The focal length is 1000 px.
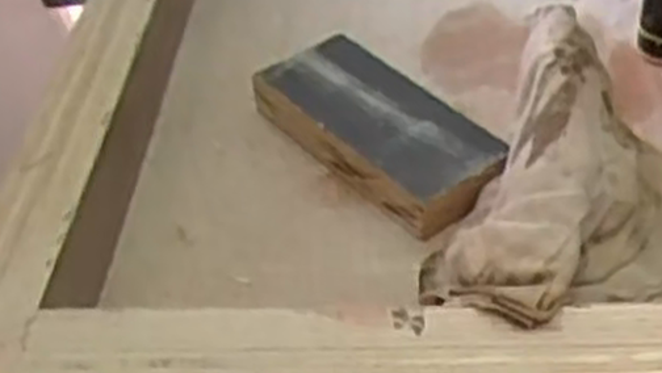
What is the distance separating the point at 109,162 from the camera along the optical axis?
41.8cm

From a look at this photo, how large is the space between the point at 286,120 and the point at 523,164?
0.136 m

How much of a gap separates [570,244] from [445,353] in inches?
2.30

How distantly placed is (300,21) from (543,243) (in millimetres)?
253

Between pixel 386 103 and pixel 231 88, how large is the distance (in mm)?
98

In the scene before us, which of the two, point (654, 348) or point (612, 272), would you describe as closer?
point (654, 348)

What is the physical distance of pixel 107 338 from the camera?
0.330m

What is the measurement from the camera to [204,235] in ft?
1.399

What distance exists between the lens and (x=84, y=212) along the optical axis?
0.391m

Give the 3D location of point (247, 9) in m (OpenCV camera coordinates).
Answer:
(-0.047, -0.100, 0.564)

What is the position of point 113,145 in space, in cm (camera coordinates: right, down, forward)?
(-9.2, -1.8, 42.6)

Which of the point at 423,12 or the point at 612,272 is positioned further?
the point at 423,12

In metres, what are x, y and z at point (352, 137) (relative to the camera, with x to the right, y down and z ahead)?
(0.009, -0.021, 0.434)

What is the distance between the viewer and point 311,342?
12.50 inches

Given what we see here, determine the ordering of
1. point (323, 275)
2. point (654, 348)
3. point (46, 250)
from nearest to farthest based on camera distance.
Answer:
point (654, 348)
point (46, 250)
point (323, 275)

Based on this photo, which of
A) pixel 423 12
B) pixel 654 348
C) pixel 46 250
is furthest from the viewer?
pixel 423 12

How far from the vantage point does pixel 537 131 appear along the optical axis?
0.367 meters

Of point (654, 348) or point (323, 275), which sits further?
point (323, 275)

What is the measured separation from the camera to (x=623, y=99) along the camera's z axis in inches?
18.01

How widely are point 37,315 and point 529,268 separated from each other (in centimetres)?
16.5

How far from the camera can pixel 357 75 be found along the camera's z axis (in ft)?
1.528

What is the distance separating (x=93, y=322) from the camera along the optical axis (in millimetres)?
335

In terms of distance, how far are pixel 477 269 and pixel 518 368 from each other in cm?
5.0
